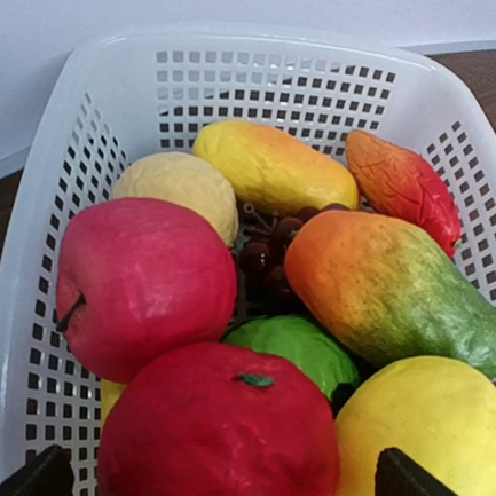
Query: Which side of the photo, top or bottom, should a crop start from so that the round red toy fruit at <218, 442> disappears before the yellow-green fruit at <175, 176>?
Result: bottom
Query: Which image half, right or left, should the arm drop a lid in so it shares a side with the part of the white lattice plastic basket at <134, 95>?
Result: left
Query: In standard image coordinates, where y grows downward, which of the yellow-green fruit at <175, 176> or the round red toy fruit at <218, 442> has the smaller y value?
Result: the yellow-green fruit
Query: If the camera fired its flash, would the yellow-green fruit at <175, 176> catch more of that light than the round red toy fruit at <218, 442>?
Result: no
